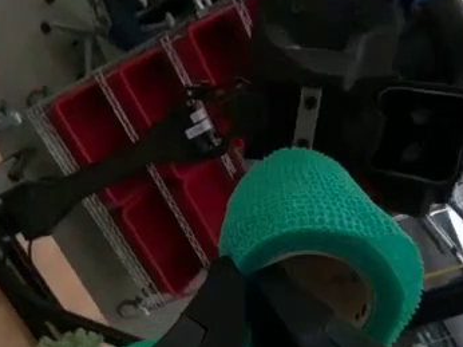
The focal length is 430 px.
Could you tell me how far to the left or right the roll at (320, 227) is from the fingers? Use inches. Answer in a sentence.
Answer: For the fingers to line up with the roll at (320, 227), the hand should shift 0.6 inches right.
